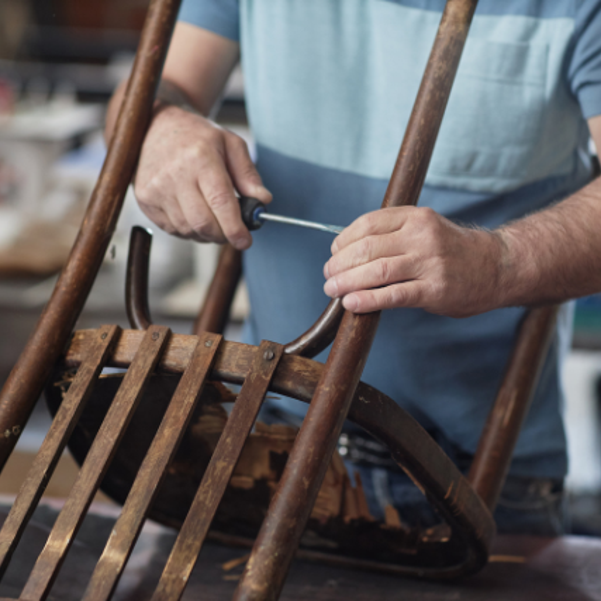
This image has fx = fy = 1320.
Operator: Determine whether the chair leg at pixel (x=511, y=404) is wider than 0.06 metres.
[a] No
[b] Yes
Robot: a
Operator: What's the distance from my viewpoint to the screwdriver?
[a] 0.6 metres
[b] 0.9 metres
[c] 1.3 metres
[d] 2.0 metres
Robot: c
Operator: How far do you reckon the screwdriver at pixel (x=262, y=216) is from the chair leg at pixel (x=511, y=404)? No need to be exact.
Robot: 0.3 metres
